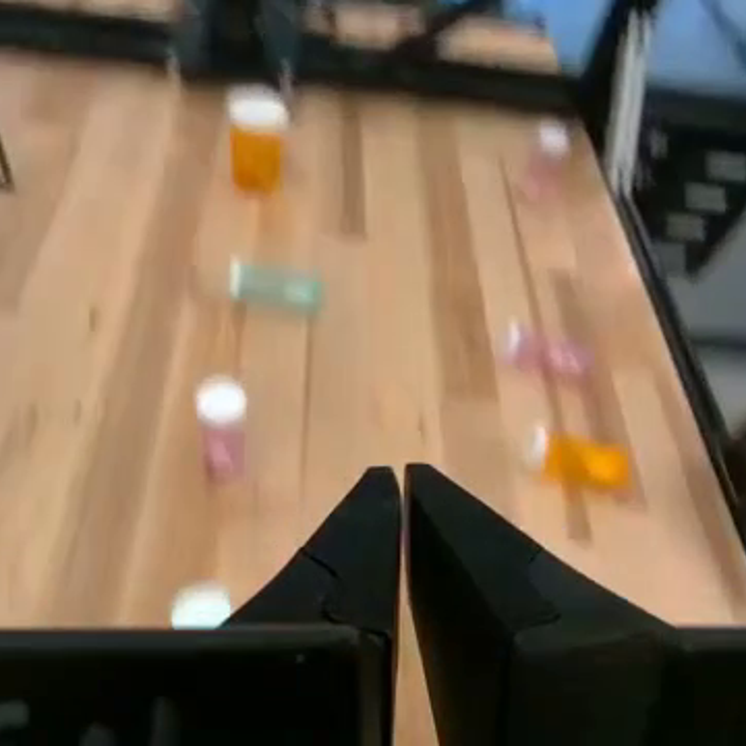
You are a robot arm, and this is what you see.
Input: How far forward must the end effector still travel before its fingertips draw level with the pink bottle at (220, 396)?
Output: 23.7 centimetres
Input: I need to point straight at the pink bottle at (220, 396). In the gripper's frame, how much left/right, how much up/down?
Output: 7.3 centimetres to the left and 7.6 centimetres down
